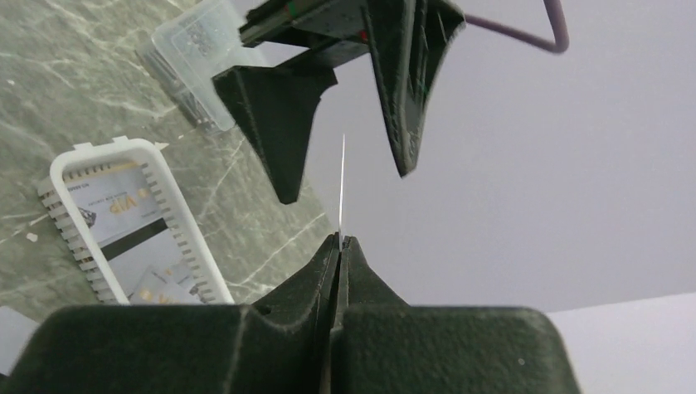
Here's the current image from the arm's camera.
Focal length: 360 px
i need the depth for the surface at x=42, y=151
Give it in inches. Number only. 11.8
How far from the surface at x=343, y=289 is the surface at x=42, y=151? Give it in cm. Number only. 33.6
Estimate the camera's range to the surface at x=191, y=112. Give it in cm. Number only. 46.1
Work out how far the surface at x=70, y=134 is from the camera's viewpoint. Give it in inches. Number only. 12.8
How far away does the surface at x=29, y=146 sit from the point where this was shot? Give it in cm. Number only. 29.3
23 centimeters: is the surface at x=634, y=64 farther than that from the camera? yes
